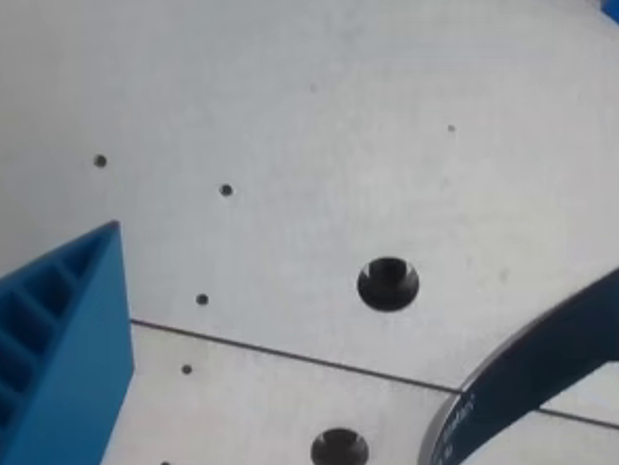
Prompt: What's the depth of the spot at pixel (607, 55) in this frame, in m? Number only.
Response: 0.338

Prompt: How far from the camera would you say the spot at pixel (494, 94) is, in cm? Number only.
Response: 34.4

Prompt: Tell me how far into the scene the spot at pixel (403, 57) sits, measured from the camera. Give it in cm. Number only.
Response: 34.1

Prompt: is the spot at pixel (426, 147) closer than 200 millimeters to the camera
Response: No.

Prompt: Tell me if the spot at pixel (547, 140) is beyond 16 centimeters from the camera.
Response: Yes.

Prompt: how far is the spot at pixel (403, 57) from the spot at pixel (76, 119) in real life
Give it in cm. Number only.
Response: 9.2

